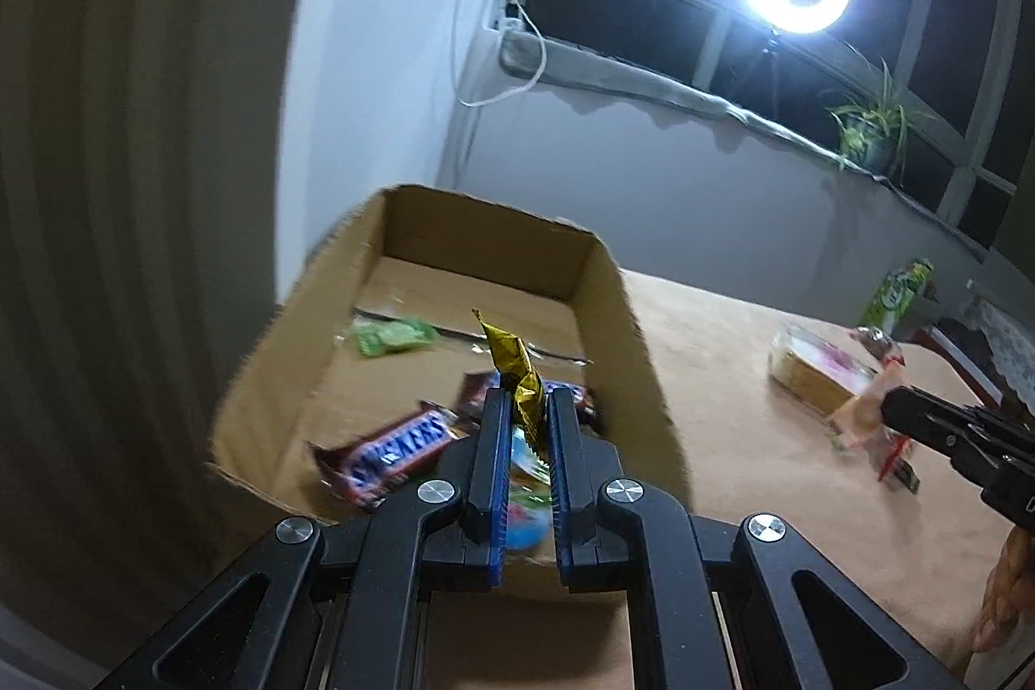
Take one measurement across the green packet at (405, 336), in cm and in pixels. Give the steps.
Actual span ~ 4.9 cm
Endpoints: (357, 338), (437, 335)
Span in the image = sqrt((437 - 357)**2 + (338 - 335)**2) = 80 px
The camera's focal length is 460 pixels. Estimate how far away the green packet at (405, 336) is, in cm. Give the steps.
Depth = focal length * actual span / span in the image = 460 * 4.9 / 80 = 28.2 cm
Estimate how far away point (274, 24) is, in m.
0.116
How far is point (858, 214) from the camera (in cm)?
85.7
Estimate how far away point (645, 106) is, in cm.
76.0
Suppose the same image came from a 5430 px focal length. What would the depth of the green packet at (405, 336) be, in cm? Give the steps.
Depth = focal length * actual span / span in the image = 5430 * 4.9 / 80 = 332.6 cm
